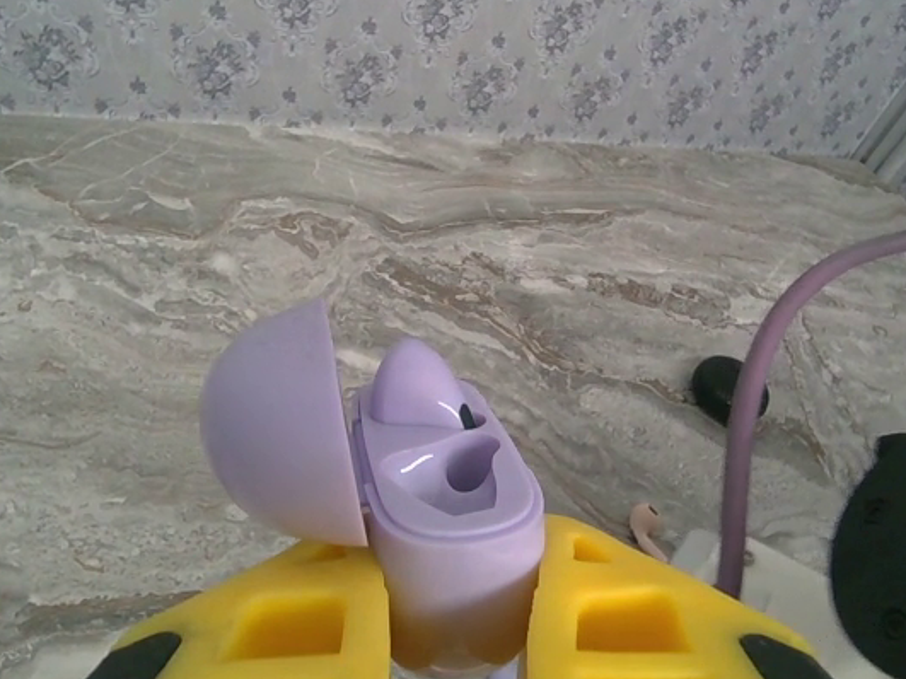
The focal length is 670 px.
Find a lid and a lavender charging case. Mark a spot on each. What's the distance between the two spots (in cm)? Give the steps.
Lid: at (273, 430), depth ≈ 6.9 cm
Lavender charging case: at (441, 495), depth ≈ 8.3 cm
Gap in the image plane ≈ 2.0 cm
Depth gap = 8.3 − 6.9 = 1.4 cm
Total distance = √(gap in the image plane² + depth gap²) = √(2.0² + 1.4²) = 2.4 cm
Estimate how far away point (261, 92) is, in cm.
55.0
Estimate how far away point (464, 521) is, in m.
0.073
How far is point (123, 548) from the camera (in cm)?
28.6
